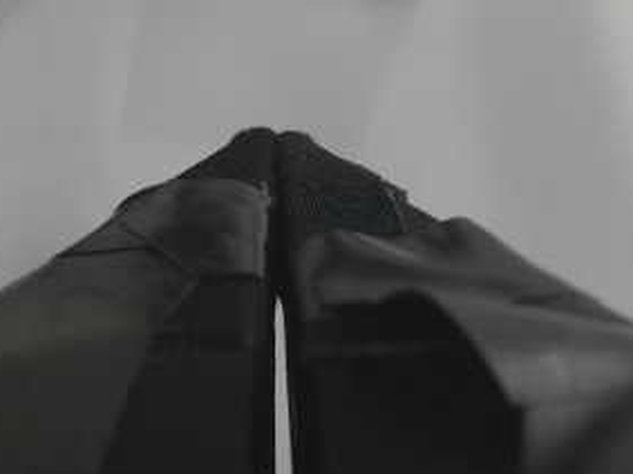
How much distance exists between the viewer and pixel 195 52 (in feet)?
1.011

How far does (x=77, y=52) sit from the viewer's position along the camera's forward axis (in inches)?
12.04

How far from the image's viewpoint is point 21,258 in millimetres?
270

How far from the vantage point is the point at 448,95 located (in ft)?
1.000

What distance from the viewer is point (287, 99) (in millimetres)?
301

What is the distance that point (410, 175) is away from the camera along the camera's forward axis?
290mm

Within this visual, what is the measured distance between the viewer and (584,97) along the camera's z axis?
30.7 centimetres

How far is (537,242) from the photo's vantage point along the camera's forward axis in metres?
0.280

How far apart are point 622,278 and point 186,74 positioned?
0.330 feet

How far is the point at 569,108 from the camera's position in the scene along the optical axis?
305 millimetres

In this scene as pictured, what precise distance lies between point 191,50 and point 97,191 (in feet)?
0.147

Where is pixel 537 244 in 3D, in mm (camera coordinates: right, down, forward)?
(43, 1, 280)

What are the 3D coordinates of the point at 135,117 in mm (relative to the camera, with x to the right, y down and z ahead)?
(-38, -25, 295)

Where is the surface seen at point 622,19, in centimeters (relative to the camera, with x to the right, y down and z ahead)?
(7.0, -5.0, 32.5)
